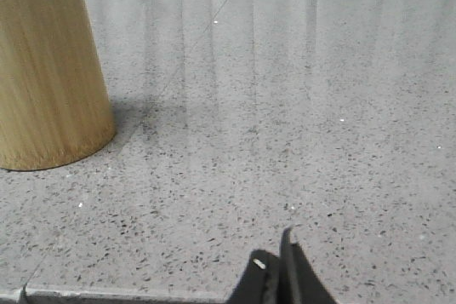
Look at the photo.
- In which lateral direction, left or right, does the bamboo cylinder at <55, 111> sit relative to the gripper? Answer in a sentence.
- Aligning the TCP with the bamboo cylinder at <55, 111> requires a shift to the left.
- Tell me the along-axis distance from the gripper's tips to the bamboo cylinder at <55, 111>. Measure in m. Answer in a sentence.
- The along-axis distance from the fingertips to the bamboo cylinder at <55, 111> works out to 0.141 m.
